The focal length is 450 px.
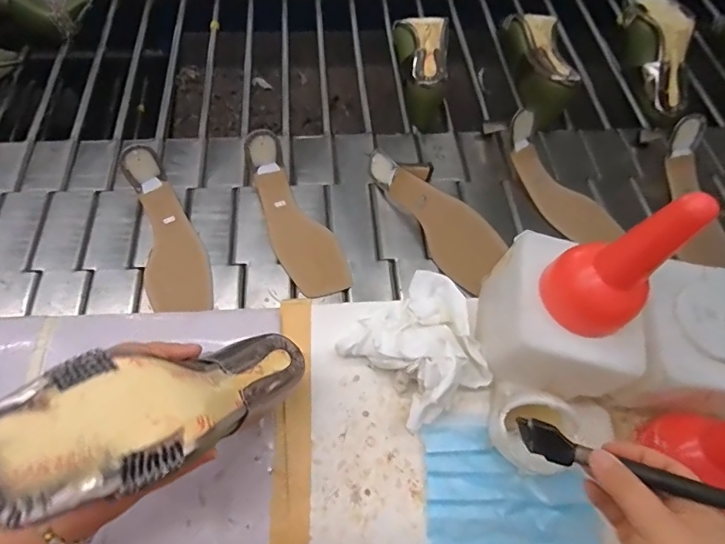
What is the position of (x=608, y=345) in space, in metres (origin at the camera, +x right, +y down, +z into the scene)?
(0.193, 0.059, 0.380)

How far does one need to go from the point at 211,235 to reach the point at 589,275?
434 mm

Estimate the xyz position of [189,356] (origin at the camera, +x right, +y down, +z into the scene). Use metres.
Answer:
(-0.135, 0.065, 0.337)

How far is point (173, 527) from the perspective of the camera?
0.381 meters

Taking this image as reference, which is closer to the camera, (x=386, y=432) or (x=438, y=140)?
(x=386, y=432)

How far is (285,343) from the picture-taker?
0.399 meters

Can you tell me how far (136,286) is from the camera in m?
0.532

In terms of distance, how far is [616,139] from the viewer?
0.733 meters

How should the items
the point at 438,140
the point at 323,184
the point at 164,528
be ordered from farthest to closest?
1. the point at 438,140
2. the point at 323,184
3. the point at 164,528

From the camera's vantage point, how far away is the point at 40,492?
0.711 ft

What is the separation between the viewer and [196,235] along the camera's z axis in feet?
1.876

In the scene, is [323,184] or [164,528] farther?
[323,184]

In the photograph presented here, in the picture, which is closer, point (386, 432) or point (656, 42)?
point (386, 432)

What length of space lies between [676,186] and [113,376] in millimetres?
740

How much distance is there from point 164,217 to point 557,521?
0.540 m

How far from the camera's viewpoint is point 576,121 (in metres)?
0.749

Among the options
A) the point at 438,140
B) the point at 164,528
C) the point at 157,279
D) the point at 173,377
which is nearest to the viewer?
the point at 173,377

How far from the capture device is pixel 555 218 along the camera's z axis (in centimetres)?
64.5

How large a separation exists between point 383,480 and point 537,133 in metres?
0.564

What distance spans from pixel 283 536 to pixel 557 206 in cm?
53.1

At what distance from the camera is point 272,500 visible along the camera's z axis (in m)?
0.395

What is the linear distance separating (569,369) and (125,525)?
1.324ft

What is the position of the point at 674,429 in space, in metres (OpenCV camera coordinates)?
(0.261, 0.133, 0.409)
